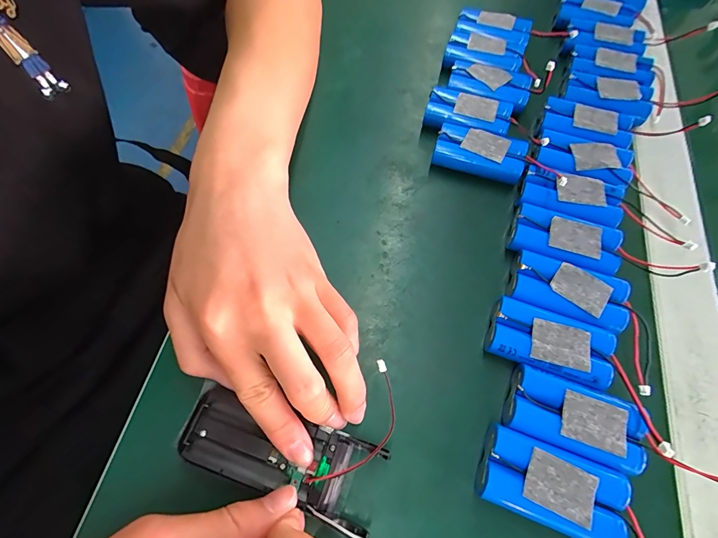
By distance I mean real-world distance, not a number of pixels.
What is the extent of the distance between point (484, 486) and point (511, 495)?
0.012 m

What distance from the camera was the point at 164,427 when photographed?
0.200m

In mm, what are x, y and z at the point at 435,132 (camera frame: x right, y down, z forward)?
(60, -107, 273)

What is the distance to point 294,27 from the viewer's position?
0.268 meters

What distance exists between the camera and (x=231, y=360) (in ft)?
0.540

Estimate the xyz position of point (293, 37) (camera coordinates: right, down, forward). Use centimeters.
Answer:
(-5.0, -17.8, 26.6)

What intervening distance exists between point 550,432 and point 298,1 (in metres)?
0.349

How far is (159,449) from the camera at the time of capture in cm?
19.7

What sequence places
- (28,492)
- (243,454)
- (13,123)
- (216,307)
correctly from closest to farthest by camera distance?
(216,307) < (243,454) < (13,123) < (28,492)

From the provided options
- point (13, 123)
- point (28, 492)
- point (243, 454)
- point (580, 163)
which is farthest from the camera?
point (28, 492)

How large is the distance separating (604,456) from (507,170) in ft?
0.602

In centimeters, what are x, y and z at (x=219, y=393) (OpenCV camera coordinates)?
(-7.7, 6.9, 19.2)

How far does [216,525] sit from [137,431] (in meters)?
0.086

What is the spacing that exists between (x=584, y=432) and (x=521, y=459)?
0.117 ft

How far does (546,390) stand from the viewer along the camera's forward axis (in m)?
0.186

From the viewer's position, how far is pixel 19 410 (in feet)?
0.979

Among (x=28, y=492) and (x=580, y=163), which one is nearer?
(x=580, y=163)

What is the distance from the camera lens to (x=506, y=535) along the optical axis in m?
0.172

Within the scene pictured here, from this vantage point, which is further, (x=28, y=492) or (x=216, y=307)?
(x=28, y=492)

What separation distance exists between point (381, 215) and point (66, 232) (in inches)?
9.18

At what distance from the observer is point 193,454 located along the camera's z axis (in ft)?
0.594

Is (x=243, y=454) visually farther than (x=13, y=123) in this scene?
No

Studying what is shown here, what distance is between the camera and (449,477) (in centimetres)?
18.4
